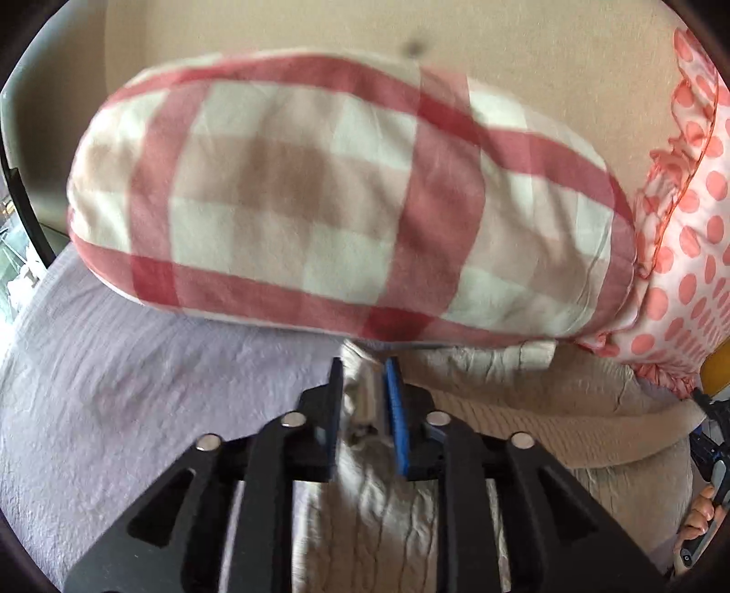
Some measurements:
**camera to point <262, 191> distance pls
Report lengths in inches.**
It's 4.1 inches away.

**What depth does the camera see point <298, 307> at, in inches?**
It's roughly 5.4 inches from the lens.

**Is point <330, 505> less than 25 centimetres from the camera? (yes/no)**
Yes

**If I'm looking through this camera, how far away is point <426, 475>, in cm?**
About 6.7 centimetres from the camera.

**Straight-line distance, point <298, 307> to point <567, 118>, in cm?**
Approximately 27.0 centimetres.

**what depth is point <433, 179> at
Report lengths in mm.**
About 108 millimetres from the camera.

